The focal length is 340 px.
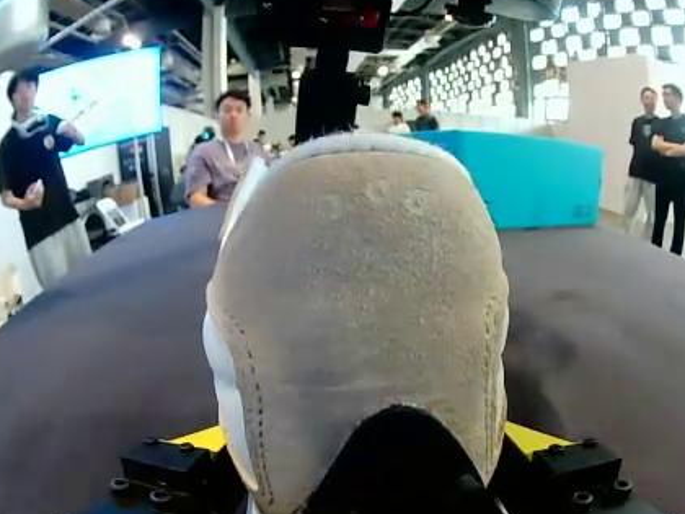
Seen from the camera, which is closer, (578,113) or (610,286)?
(610,286)

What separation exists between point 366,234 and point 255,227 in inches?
0.89

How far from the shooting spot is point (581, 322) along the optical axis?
8.05 inches

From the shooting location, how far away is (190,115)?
17.045 ft

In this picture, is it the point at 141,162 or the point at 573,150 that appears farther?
the point at 141,162

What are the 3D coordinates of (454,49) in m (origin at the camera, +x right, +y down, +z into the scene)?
(2.284, -4.623, 6.252)

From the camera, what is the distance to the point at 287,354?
2.61 inches

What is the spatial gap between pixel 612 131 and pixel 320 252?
5.704m

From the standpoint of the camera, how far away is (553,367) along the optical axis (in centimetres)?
16.3

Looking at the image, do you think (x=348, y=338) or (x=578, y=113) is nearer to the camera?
(x=348, y=338)

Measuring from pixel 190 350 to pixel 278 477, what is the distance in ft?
0.593

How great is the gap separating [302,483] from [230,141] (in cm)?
193.7

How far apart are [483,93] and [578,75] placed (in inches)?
81.54

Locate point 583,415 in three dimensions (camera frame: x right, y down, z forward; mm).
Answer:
(117, 75, 124)

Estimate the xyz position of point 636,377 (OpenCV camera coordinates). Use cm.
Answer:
(17.2, 6.6, 13.7)

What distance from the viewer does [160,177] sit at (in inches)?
174.47

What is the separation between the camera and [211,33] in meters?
4.910

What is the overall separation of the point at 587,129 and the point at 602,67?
111.2 centimetres

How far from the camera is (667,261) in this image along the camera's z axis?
30.5 centimetres

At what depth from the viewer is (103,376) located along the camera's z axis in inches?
7.47

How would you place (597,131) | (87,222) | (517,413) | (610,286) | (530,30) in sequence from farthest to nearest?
(530,30) → (597,131) → (87,222) → (610,286) → (517,413)

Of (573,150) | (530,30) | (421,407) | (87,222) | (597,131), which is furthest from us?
(530,30)

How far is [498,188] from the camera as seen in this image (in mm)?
425
